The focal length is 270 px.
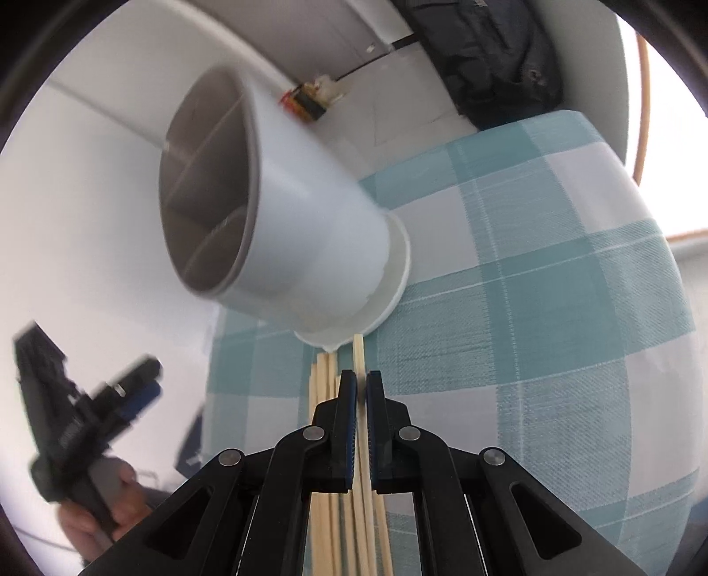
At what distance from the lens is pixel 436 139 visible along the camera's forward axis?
32.30 inches

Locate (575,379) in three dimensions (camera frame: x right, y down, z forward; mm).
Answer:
(114, 39, 110)

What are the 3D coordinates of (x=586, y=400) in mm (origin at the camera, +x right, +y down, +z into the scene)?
(119, 49, 102)

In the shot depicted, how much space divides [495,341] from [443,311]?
4.0 cm

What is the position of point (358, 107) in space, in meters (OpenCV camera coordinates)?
(-0.024, -1.144, 1.259)

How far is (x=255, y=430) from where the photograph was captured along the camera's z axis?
233 mm

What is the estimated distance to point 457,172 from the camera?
0.668 ft

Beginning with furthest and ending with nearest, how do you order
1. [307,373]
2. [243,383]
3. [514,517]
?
[243,383]
[307,373]
[514,517]

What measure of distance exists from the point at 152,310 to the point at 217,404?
0.81 metres

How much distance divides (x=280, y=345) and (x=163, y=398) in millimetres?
876

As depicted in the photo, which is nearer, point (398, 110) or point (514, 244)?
point (514, 244)

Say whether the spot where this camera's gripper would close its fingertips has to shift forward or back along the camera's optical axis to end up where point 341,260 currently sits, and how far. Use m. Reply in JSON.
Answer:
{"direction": "forward", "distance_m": 0.025}

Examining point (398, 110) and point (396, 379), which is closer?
point (396, 379)

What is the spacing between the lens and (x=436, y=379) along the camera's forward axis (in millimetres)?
159

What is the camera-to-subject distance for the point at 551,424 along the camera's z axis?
11.0cm

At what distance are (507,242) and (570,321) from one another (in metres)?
0.07

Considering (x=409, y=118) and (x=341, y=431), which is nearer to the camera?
(x=341, y=431)

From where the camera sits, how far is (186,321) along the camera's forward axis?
3.015ft

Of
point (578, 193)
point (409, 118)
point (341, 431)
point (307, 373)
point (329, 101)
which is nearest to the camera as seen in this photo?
point (341, 431)

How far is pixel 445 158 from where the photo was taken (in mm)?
216

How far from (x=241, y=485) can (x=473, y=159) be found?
0.26 m

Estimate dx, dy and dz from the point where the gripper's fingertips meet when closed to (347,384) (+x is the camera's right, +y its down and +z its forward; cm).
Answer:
(-0.7, -0.5, -2.2)

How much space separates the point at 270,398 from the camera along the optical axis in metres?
0.24

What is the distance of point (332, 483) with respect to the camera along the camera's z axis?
0.06 meters

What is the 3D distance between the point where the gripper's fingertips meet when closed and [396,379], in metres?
0.05

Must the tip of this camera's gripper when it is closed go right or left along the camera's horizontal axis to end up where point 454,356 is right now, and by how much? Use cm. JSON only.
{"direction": "right", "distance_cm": 5.5}

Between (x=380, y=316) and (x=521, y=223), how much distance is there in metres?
0.12
